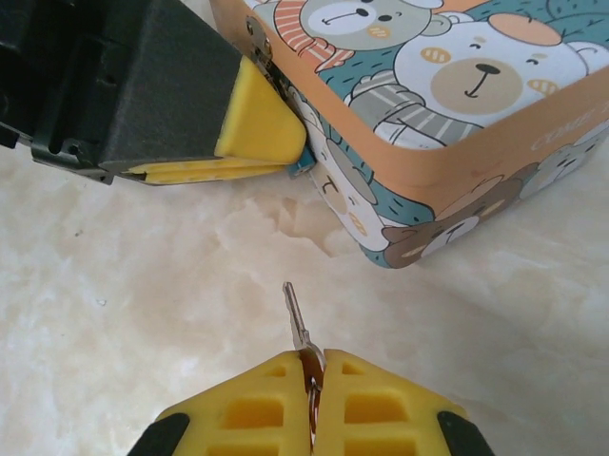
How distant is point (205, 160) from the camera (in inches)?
5.02

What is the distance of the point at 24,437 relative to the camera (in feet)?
0.62

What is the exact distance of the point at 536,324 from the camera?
152mm

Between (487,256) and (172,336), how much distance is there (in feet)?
0.52

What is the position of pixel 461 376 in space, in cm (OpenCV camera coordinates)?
(6.4, 5.9, 15.1)

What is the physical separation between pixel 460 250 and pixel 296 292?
80 mm

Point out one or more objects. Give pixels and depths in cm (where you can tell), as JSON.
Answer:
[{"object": "small silver key", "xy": [297, 321]}, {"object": "marbled table", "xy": [143, 313], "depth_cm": 20.2}, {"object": "teal padlock", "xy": [303, 167], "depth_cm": 15.6}]

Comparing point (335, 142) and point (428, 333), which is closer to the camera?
point (335, 142)

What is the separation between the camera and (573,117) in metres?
0.11

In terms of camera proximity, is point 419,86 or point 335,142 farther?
point 335,142

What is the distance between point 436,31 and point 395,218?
0.06m

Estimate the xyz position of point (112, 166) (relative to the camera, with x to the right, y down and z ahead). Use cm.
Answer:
(-6.3, -2.1, 12.2)

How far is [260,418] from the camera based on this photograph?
0.238ft

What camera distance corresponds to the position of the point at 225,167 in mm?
161

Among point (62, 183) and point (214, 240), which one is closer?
point (214, 240)

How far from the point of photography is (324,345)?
6.70 inches

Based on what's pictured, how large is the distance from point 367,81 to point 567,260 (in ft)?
0.40

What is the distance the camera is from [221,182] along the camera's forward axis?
228 millimetres
